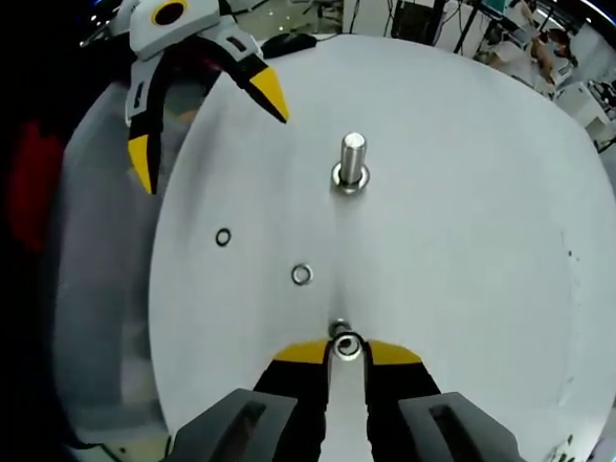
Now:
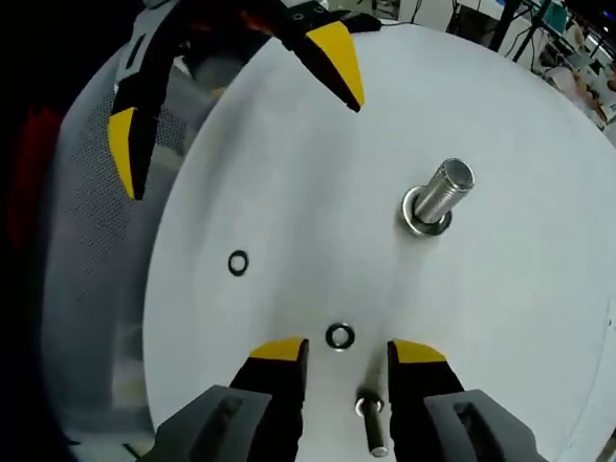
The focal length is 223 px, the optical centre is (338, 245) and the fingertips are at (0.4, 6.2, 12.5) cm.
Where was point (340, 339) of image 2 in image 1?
[301, 276]
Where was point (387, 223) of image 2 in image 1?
[325, 188]
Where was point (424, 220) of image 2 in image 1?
[349, 181]
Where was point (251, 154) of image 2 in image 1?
[224, 158]
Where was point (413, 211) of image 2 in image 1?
[340, 177]
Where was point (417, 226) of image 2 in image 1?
[346, 187]
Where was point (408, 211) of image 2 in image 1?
[336, 178]
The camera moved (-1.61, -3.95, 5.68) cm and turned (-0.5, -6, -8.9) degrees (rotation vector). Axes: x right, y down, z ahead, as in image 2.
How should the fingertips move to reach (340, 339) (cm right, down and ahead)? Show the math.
Same point in image 1: (301, 276)
Lens distortion: too large to triangulate
Estimated depth ~ 13.9 cm
Right of the camera ~ 0.1 cm
Down from the camera ~ 6.3 cm
From the fingertips = (right, down, depth) - fingertips = (0.1, 6.3, 13.9) - (0.4, 6.2, 12.5) = (-0.3, 0.1, 1.4) cm
Between the fingers? maybe
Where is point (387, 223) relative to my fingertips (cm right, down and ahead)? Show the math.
Same point in image 1: (325, 188)
Lens distortion: small
With the camera's turn undone = (325, 188) rotated by (0.5, 6, 8.9) degrees = (357, 186)
Parallax in y = 186 - 223 = -37 px
Pixels from centre = 186 - 245 = -59 px
Depth = (focal length * move down - pixels from centre * move ahead) / parallax = (223 * (-3.95) - (-59) * 5.68) / (-37) = (-880.85 - (-335.12)) / (-37) = -545.73 / (-37) = 14.7 cm
Right of the camera = (x - centre x) * depth / focal length = (387 - 338) * 14.7 / 223 = 3.2 cm
Down from the camera = (y - centre y) * depth / focal length = (223 - 245) * 14.7 / 223 = -1.5 cm
From the fingertips = (right, down, depth) - fingertips = (3.2, -1.5, 14.7) - (0.4, 6.2, 12.5) = (2.8, -7.7, 2.2) cm
Between the fingers? no
